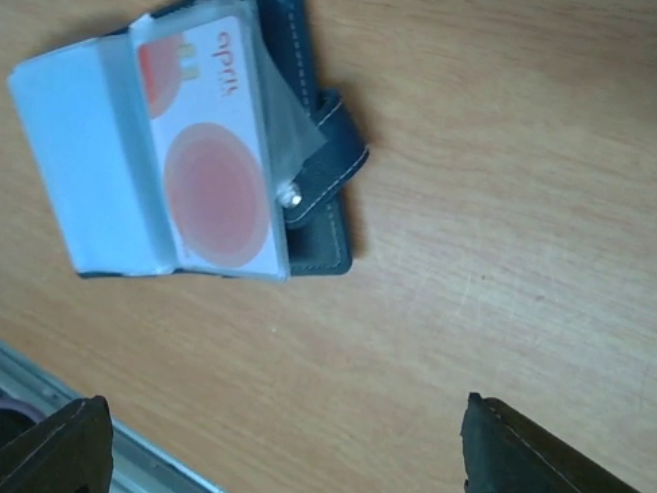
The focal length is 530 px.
The point at [310, 442] lies at roughly 9.2 inches from the camera.
The point at [548, 192] and the point at [227, 326] differ in depth, and the closer of them is the point at [548, 192].
Looking through the camera, the point at [501, 274] is about 6.7 inches away.
Measured from the camera, the point at [426, 200] is 6.8 inches away.
Between the point at [198, 160] and the point at [532, 468], the one closer to the camera is the point at [532, 468].
The distance from the point at [227, 326] to the point at [501, 274] is 4.7 inches.
